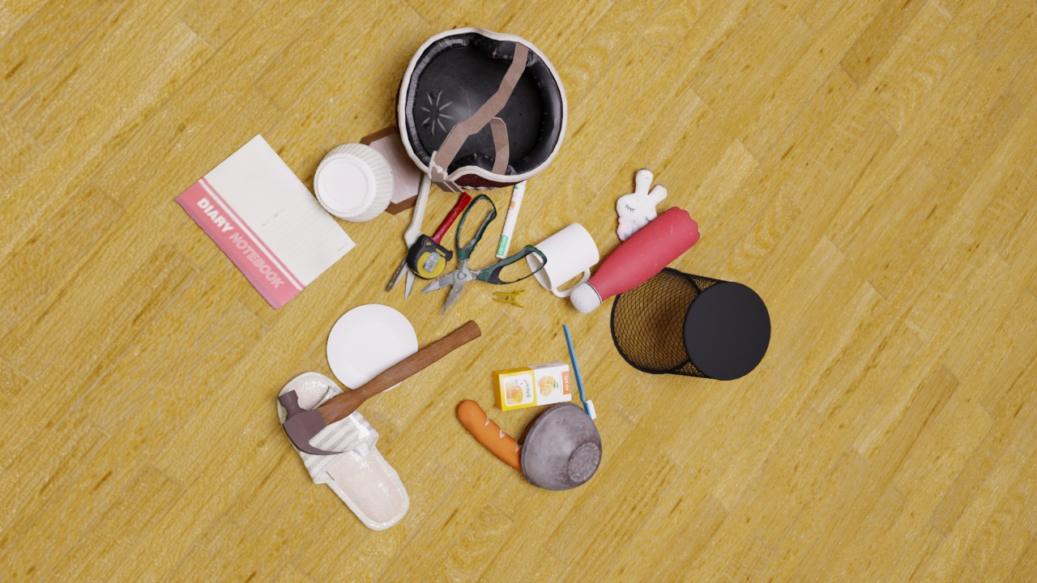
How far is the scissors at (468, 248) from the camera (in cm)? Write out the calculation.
Edge pixels: (422, 291), (492, 221)
True span parallel to the image plane ≈ 15.2 cm
Apparent span = sqrt((492 - 422)^2 + (291 - 221)^2) = 99 px
Focal length ≈ 740 px
Depth = focal length * true span / apparent span = 740 * 15.2 / 99 = 113.6 cm
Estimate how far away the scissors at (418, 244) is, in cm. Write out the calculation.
Edge pixels: (427, 176), (389, 290)
True span parallel to the image plane ≈ 18.3 cm
Apparent span = sqrt((427 - 389)^2 + (290 - 176)^2) = 120 px
Depth = focal length * true span / apparent span = 740 * 18.3 / 120 = 112.8 cm
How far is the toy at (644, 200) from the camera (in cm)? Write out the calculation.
Edge pixels: (660, 184), (620, 240)
True span parallel to the image plane ≈ 11.3 cm
Apparent span = sqrt((660 - 620)^2 + (240 - 184)^2) = 69 px
Depth = focal length * true span / apparent span = 740 * 11.3 / 69 = 121.2 cm
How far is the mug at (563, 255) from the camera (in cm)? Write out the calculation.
Edge pixels: (538, 282), (592, 238)
True span parallel to the image plane ≈ 11.1 cm
Apparent span = sqrt((592 - 538)^2 + (282 - 238)^2) = 70 px
Depth = focal length * true span / apparent span = 740 * 11.1 / 70 = 117.3 cm
